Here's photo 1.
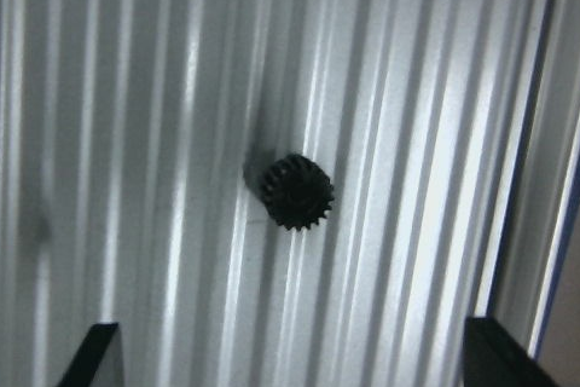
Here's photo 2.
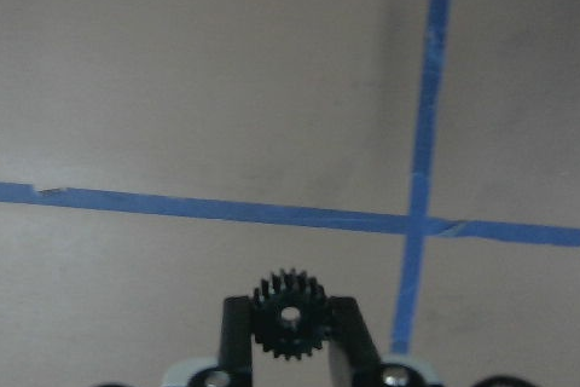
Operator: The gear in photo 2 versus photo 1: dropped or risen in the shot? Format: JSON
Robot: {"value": "dropped"}
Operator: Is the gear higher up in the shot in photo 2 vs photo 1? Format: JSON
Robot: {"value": "no"}
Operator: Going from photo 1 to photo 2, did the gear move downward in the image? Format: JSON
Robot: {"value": "yes"}
